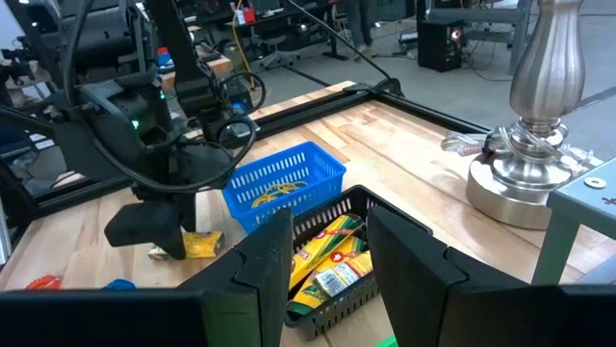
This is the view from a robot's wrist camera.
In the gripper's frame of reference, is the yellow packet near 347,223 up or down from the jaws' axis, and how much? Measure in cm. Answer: 11.3 down
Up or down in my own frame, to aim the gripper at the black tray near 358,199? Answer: down
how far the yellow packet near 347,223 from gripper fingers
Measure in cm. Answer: 23.2
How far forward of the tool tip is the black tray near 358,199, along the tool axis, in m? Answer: 0.237
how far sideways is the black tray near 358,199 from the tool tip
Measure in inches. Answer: 2.0 right
